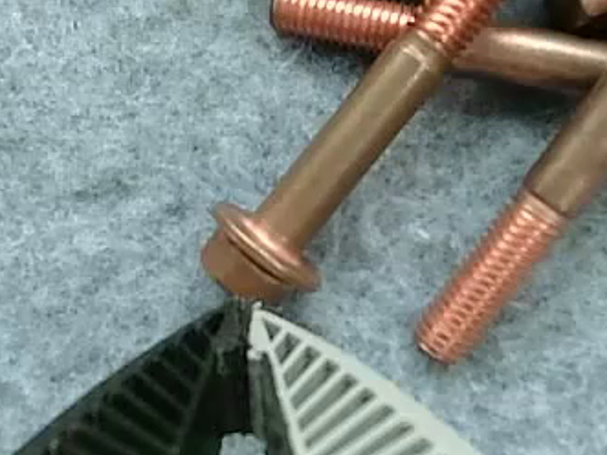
1. the surface at (281, 112) vs the surface at (321, 424), which is further away
The surface at (281, 112).
2. how far is the surface at (431, 195) from the surface at (281, 112) in real life
Answer in cm. A rough figure will do. Write numbers in words.
Three centimetres.
3. Need depth of the surface at (534, 136) from the camera. Answer in cm. A rough figure will do. Write numbers in words.
Fourteen centimetres.
4. At what distance from the camera does the surface at (165, 408) appear in cm? A rough figure will do. Write numbers in words.
Eleven centimetres.
5. If you measured straight from the surface at (534, 136) to the surface at (165, 408) with a ruler, what would you get in cm? A rough figure will do. Write numbers in words.
Seven centimetres.
6. Distance between the surface at (321, 424) and the surface at (242, 309) please
Answer in cm. A rough figure will do. Write numbers in words.
Three centimetres.
